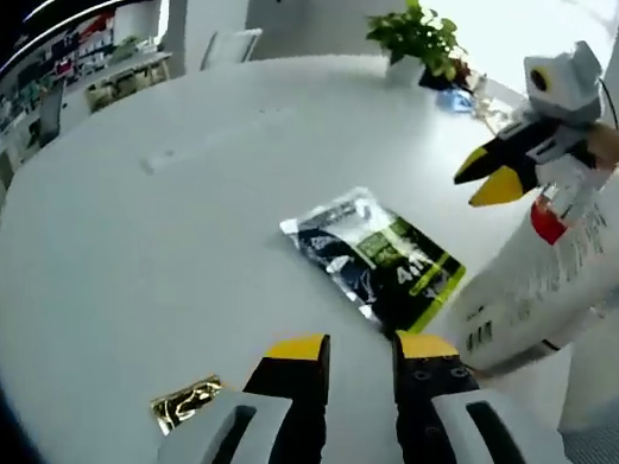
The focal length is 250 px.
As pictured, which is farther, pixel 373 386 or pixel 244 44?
pixel 244 44

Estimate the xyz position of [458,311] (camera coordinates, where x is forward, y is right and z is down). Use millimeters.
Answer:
(182, 126, 71)

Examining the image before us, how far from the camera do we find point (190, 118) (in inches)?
16.76

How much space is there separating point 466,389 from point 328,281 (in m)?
0.157

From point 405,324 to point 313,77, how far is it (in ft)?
2.426

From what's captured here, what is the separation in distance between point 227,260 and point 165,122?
0.380 m

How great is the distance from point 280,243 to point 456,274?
0.175 metres

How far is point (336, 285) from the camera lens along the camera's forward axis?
0.681 feet

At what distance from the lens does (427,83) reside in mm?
813

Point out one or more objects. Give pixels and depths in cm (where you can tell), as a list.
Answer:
- white counter (149, 232): 23.1 cm
- green plant (418, 37): 59.6 cm
- small gold packet (184, 401): 13.2 cm
- big white tube (564, 279)

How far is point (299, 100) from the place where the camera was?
0.510 meters

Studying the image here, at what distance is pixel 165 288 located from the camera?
192 mm

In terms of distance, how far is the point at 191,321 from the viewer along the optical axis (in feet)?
0.577

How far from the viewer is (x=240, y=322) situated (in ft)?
0.590

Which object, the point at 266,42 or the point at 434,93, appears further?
the point at 266,42

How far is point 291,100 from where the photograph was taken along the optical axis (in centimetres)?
50.3

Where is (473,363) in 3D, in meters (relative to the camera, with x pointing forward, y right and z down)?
(0.124, 0.105, 0.090)

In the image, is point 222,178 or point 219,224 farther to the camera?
point 222,178
